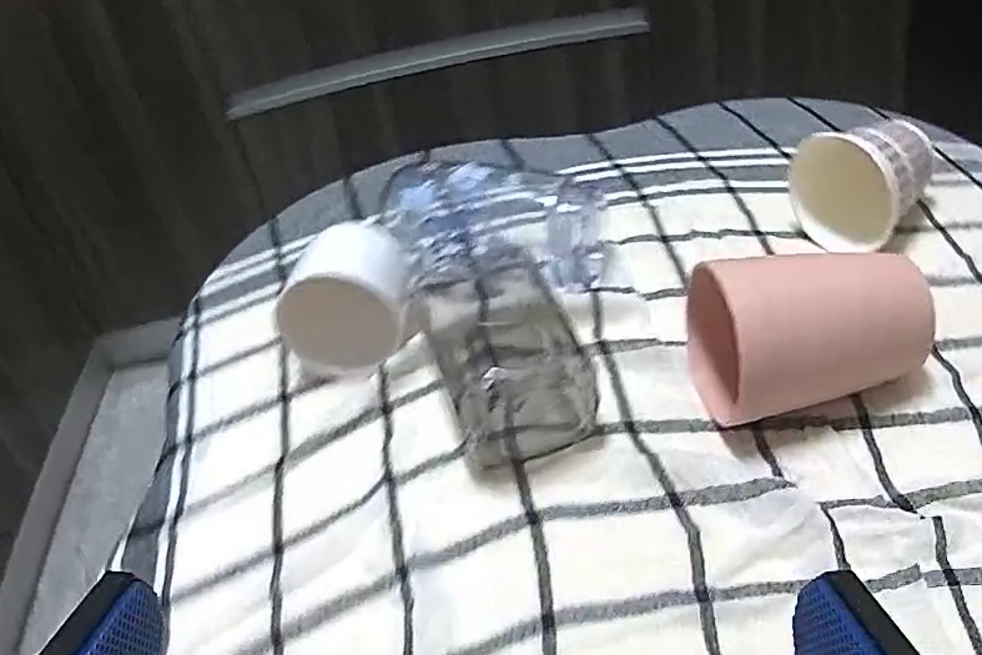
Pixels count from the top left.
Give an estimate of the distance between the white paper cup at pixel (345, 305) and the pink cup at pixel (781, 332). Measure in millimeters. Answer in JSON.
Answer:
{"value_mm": 216}
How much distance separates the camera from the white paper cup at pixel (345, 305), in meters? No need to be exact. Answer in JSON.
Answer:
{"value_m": 0.39}
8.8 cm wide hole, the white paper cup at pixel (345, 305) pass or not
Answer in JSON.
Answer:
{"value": true}
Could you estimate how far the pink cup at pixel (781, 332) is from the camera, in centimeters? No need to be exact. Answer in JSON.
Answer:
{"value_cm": 31}
